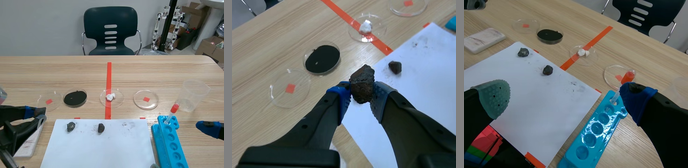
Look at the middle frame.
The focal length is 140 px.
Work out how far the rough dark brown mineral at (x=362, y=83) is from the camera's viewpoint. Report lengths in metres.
0.134 metres.

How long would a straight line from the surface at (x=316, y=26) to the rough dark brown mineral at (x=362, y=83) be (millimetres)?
302 millimetres.

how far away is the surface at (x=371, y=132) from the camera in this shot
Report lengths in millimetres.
236 millimetres.

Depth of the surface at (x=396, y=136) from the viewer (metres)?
0.103 metres.

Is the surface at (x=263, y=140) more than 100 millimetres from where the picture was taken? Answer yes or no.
Yes.

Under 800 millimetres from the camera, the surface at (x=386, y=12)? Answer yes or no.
Yes.

